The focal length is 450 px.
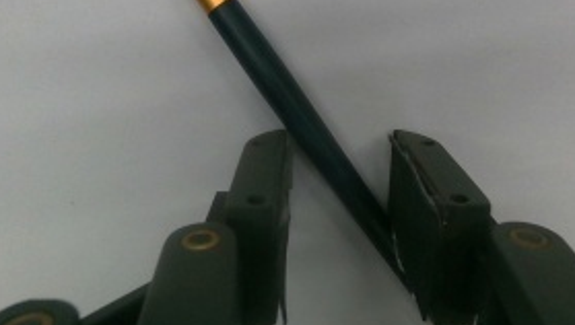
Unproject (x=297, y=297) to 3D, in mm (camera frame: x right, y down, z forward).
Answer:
(3, 34, 115)

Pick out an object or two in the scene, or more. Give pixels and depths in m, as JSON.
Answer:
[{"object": "dark handle", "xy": [273, 68], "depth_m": 0.098}]

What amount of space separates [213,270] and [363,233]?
0.187 feet

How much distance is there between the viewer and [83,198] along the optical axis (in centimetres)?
11.1

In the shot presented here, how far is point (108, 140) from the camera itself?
4.21 inches

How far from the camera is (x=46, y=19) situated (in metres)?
0.100

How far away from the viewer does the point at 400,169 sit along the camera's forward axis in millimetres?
86

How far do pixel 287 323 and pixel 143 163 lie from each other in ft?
0.179

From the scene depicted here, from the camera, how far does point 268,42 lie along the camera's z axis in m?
0.100

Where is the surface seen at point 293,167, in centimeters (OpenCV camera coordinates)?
(0.2, 0.1, 10.7)

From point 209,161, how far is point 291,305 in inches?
1.68

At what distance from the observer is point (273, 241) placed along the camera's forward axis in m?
0.070

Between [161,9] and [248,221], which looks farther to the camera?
[161,9]

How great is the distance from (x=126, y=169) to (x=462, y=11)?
86mm

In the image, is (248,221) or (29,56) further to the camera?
(29,56)

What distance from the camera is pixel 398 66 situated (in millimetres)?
101

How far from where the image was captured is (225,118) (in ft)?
0.343

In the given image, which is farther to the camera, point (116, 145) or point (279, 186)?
point (116, 145)
